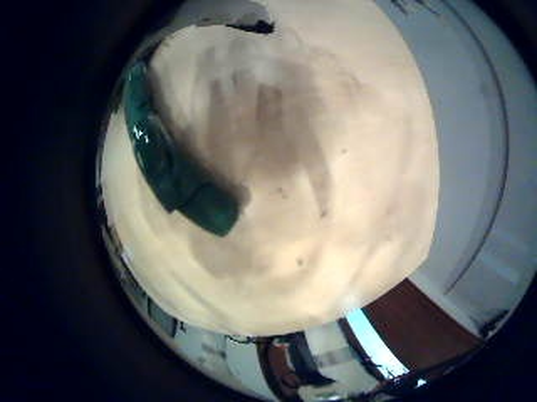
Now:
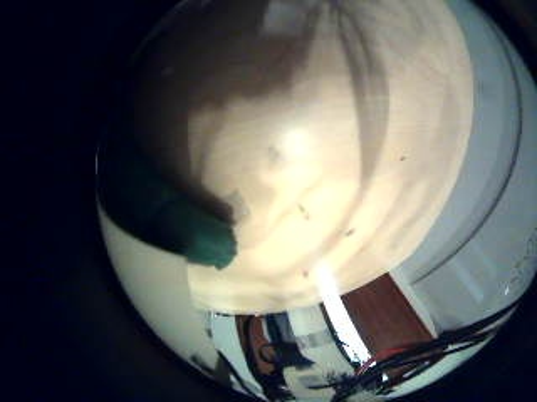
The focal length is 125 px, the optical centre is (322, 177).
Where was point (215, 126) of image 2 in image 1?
[235, 153]
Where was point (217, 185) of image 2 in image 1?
[236, 179]
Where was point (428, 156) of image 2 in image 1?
[364, 149]
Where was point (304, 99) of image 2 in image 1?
[267, 138]
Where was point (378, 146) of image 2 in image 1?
[311, 151]
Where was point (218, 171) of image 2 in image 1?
[237, 173]
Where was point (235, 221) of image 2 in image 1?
[243, 201]
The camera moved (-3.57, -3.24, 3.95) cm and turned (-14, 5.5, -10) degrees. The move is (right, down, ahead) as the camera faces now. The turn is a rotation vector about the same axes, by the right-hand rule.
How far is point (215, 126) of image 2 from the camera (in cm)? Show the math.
Same point in image 1: (235, 153)
Lens distortion: too large to triangulate
Depth by eye ≈ 2.7 cm
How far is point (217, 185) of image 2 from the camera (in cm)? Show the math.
Same point in image 1: (236, 179)
Lens distortion: too large to triangulate
Depth by eye ≈ 3.5 cm
